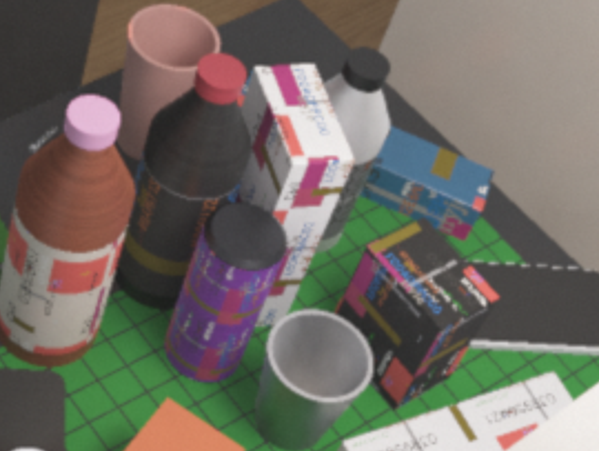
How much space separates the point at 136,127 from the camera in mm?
1068

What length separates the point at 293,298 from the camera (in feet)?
3.442

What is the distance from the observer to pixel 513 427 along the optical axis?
0.985m

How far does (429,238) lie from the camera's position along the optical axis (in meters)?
0.983

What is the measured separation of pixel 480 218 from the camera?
114.7 centimetres

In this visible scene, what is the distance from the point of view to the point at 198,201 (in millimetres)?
925

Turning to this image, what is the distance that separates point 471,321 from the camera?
967 millimetres

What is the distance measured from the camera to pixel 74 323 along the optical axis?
0.927 meters
